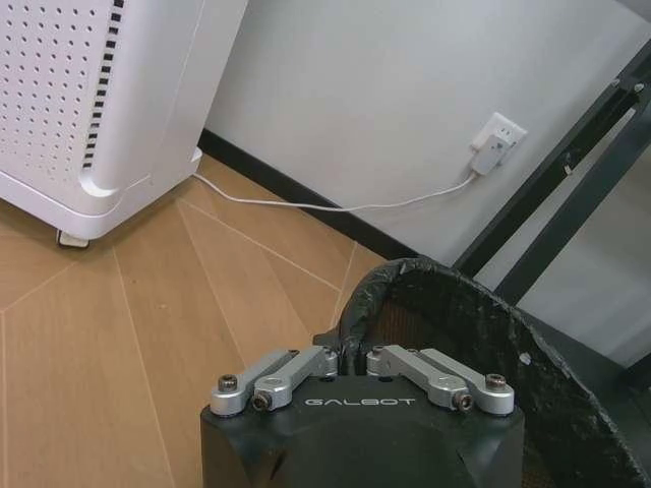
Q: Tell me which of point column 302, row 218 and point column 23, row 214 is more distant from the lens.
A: Farther: point column 302, row 218
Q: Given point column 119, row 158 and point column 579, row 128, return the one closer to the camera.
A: Point column 119, row 158 sits closer.
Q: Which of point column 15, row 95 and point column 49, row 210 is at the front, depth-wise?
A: Should be point column 15, row 95.
